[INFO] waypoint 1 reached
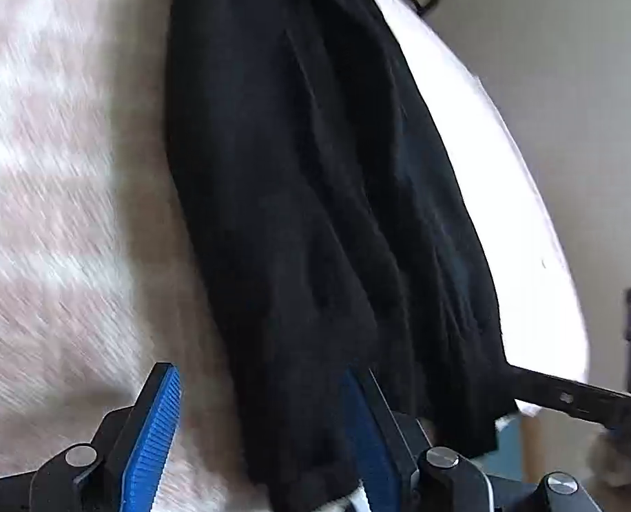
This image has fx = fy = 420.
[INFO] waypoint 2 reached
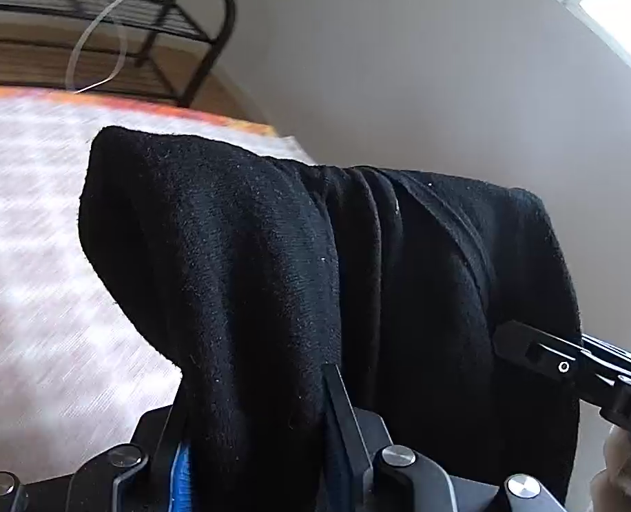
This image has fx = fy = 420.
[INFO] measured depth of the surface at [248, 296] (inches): 3.7
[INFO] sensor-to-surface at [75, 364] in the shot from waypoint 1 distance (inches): 4.8
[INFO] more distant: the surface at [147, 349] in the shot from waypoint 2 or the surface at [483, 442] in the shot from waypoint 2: surface at [147, 349] in the shot from waypoint 2
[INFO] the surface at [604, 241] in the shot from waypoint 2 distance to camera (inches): 31.1
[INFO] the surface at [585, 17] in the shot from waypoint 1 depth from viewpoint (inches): 42.1
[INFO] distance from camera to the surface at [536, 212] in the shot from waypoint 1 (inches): 25.7
